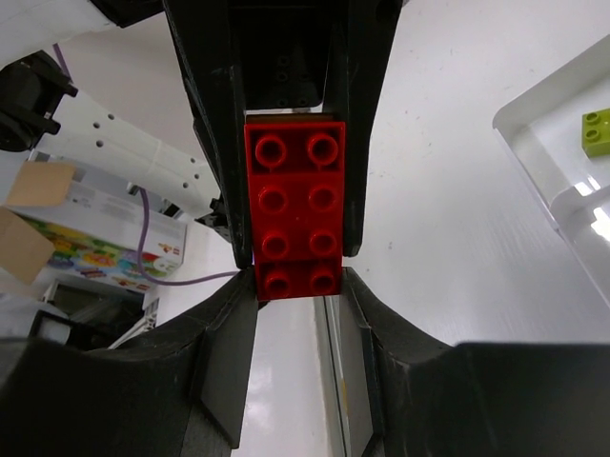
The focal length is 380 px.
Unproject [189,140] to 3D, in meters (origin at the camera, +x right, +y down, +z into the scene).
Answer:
(-0.262, -0.180, 0.786)

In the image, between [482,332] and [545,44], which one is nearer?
[482,332]

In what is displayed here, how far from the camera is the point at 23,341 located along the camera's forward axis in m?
0.034

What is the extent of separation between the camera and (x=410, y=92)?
1.679 ft

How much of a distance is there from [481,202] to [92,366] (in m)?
0.381

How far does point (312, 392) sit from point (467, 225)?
25.7cm

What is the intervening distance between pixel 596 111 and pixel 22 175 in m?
0.868

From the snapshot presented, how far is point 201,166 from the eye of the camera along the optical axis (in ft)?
1.544

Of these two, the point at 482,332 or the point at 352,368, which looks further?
the point at 482,332

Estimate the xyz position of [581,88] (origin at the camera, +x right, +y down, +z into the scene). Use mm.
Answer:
(241, -124, 331)

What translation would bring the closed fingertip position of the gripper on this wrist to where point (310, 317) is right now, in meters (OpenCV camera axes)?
(0.002, 0.099, 0.334)

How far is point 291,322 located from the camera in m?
0.508

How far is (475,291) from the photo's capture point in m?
0.341

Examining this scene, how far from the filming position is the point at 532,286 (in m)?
0.307

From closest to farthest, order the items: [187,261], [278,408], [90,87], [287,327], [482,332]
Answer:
[482,332]
[278,408]
[287,327]
[90,87]
[187,261]

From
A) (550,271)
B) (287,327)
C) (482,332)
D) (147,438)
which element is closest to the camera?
(147,438)

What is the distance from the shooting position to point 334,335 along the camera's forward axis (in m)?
0.449

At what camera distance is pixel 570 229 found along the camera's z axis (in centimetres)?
29.9

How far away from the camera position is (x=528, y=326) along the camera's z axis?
0.979 ft

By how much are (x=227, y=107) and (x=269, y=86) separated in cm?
5.5

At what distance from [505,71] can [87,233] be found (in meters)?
0.757

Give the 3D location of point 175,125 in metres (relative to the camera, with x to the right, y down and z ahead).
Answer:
(-0.278, -0.204, 0.753)

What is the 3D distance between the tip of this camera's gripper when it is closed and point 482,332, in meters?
0.243

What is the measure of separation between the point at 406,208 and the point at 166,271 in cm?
63.5

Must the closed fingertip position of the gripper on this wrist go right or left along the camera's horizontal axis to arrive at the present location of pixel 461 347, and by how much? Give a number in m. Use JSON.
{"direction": "right", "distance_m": 0.020}

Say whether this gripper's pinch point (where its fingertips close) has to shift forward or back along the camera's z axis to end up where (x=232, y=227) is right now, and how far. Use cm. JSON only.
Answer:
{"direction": "back", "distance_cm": 1.8}
